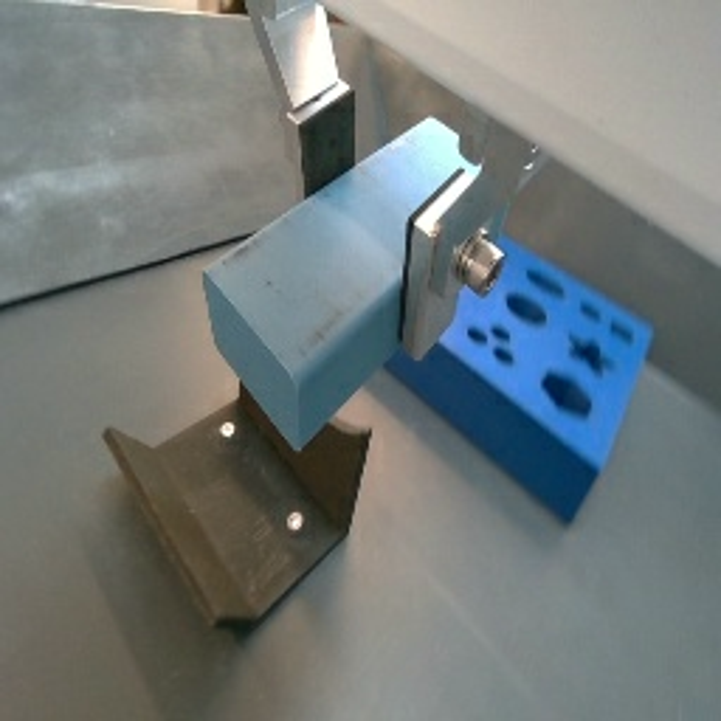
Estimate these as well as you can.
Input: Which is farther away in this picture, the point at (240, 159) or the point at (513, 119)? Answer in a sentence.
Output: The point at (240, 159) is the more distant one.
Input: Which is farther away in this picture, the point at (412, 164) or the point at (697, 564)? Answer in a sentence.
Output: The point at (697, 564) is the more distant one.
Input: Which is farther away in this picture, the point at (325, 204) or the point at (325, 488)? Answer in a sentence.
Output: The point at (325, 488) is the more distant one.
